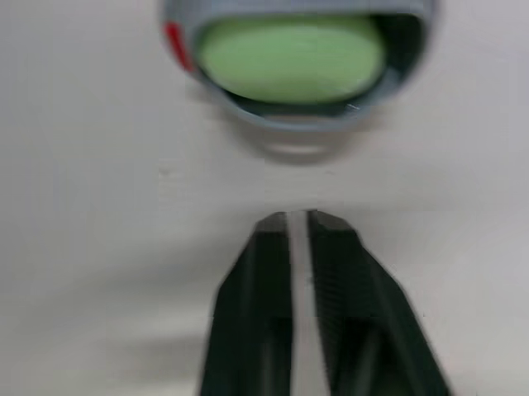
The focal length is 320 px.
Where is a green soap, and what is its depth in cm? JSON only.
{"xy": [302, 59], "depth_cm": 7.4}
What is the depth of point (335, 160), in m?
0.10
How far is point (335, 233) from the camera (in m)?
0.08
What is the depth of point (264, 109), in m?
0.09
